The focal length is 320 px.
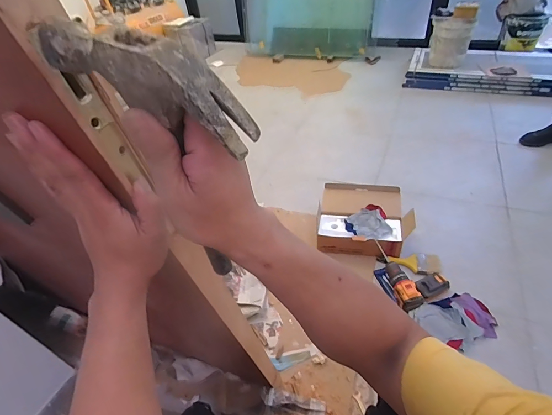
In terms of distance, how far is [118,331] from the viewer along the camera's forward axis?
29.9 centimetres

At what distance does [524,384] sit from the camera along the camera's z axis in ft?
2.858

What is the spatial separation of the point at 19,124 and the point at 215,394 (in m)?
0.896

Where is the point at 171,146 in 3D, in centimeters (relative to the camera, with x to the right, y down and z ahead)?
(-6.6, -3.8, 21.5)

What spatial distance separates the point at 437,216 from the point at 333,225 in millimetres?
465

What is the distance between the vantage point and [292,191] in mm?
1692

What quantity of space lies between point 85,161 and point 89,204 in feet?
0.123

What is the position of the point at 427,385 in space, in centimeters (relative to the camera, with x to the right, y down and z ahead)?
(13.5, 15.8, 26.5)

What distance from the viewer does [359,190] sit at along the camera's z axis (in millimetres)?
1387

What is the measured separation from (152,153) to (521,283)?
4.402 feet

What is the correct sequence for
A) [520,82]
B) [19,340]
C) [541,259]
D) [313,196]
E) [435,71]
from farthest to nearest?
[435,71] > [520,82] > [313,196] > [541,259] > [19,340]

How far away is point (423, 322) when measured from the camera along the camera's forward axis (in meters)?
1.000

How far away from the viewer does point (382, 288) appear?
45.40 inches

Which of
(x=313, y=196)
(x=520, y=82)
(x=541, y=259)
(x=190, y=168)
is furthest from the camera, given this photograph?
(x=520, y=82)

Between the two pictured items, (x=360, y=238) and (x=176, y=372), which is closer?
(x=176, y=372)

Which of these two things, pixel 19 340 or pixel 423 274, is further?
pixel 423 274

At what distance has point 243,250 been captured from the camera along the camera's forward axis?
0.251 meters

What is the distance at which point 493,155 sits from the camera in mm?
1640

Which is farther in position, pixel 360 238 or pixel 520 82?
pixel 520 82

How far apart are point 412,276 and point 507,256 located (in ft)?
1.315

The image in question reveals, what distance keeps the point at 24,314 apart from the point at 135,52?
100.1 centimetres

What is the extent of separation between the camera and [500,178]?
5.025ft

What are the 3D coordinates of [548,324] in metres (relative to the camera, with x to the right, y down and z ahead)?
(0.893, 0.384, 0.964)
